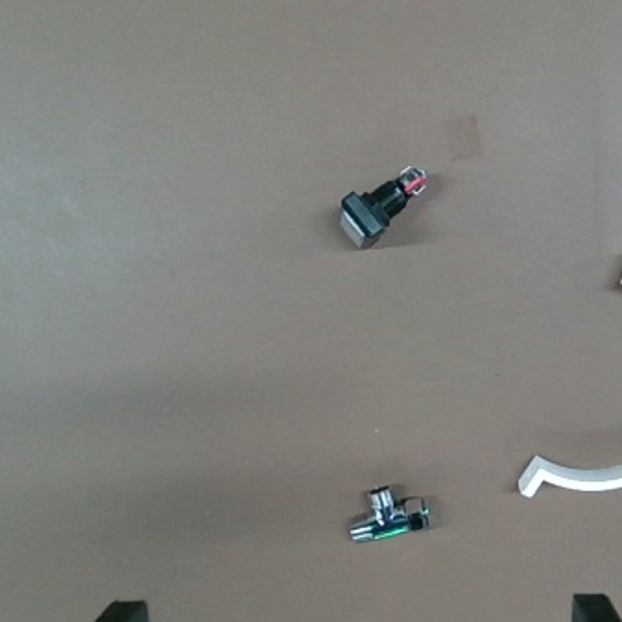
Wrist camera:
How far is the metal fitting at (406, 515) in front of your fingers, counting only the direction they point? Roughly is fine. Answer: 37 centimetres
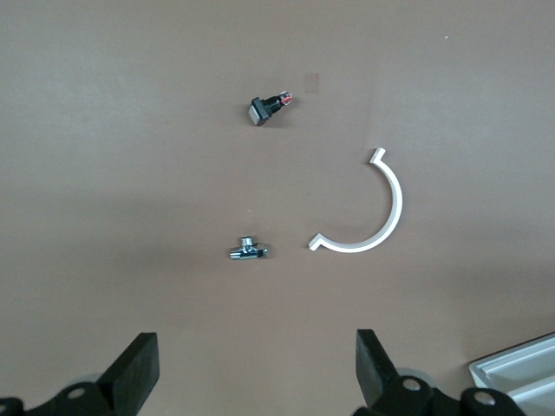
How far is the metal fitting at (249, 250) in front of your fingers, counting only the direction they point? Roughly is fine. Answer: 39 centimetres
